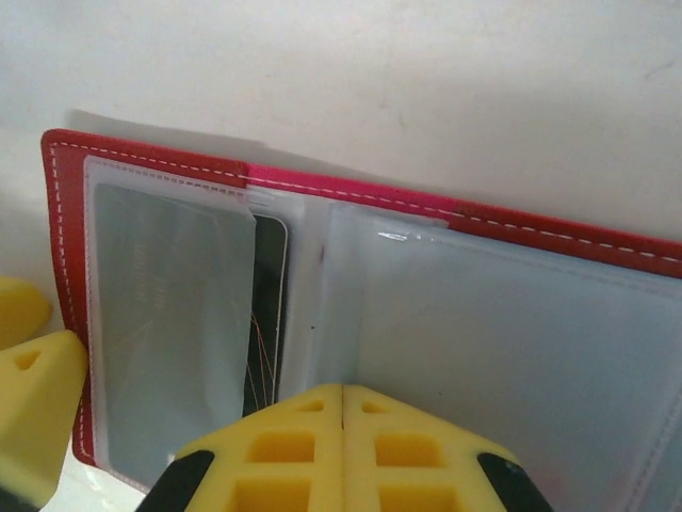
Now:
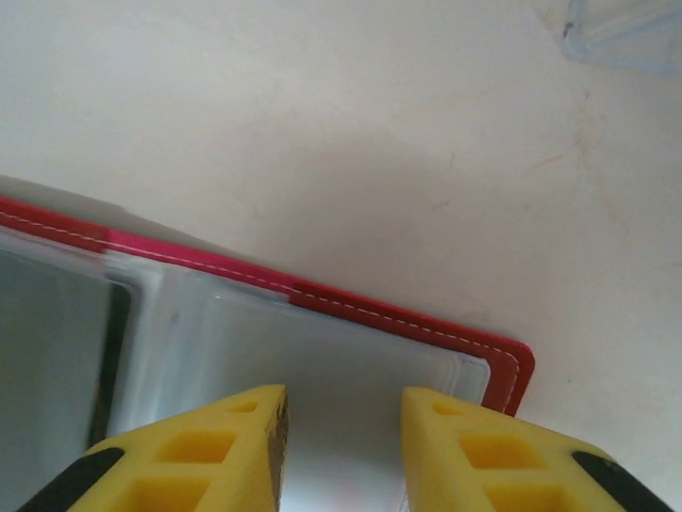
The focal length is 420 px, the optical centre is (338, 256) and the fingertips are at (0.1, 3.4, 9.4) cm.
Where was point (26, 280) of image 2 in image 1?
[181, 222]
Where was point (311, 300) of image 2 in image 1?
[478, 224]
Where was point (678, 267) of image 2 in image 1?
out of view
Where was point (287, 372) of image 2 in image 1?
[458, 315]
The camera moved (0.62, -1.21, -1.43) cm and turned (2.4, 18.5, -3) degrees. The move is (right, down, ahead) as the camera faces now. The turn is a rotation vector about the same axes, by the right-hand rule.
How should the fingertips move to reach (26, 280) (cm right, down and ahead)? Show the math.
In image 1: (181, 222)
Lens distortion: small
With the camera's turn undone = (181, 222) rotated by (-2.4, -18.5, 3) degrees = (1, 221)
Disparity in y = 221 - 280 = -59 px
Pixels from centre = 221 - 256 = -35 px
Depth = (focal length * move down - pixels from centre * move ahead) / disparity = (420 * (-1.21) - (-35) * (-1.43)) / (-59) = (-508.2 - 50.05) / (-59) = -558.25 / (-59) = 9.5 cm
Right of the camera = (x - centre x) * depth / focal length = (26 - 338) * 9.5 / 420 = -7.1 cm
Down from the camera = (y - centre y) * depth / focal length = (280 - 256) * 9.5 / 420 = 0.5 cm
Offset = (right, down, depth) - fingertips = (-7.1, 0.5, 9.5) - (0.1, 3.4, 9.4) = (-7.2, -2.9, 0.1) cm
Between the fingers? no
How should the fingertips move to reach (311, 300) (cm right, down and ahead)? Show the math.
In image 1: (478, 224)
Lens distortion: small
With the camera's turn undone = (478, 224) rotated by (-2.4, -18.5, 3) degrees = (338, 247)
Disparity in y = 247 - 300 = -53 px
Pixels from centre = 247 - 256 = -9 px
Depth = (focal length * move down - pixels from centre * move ahead) / disparity = (420 * (-1.21) - (-9) * (-1.43)) / (-53) = (-508.2 - 12.87) / (-53) = -521.07 / (-53) = 9.8 cm
Right of the camera = (x - centre x) * depth / focal length = (311 - 338) * 9.8 / 420 = -0.6 cm
Down from the camera = (y - centre y) * depth / focal length = (300 - 256) * 9.8 / 420 = 1.0 cm
Offset = (right, down, depth) - fingertips = (-0.6, 1.0, 9.8) - (0.1, 3.4, 9.4) = (-0.7, -2.4, 0.4) cm
Between the fingers? no
